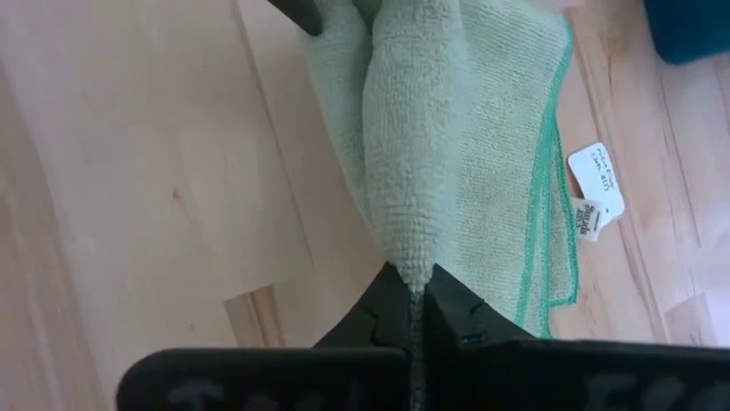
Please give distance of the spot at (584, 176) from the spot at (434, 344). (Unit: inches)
About 8.2 in
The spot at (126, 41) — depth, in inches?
About 6.2 in
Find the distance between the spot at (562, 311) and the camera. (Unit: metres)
About 0.223 m
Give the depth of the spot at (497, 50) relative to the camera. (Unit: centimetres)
About 19.7 cm
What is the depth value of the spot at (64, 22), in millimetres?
About 151 mm
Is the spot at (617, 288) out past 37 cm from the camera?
No
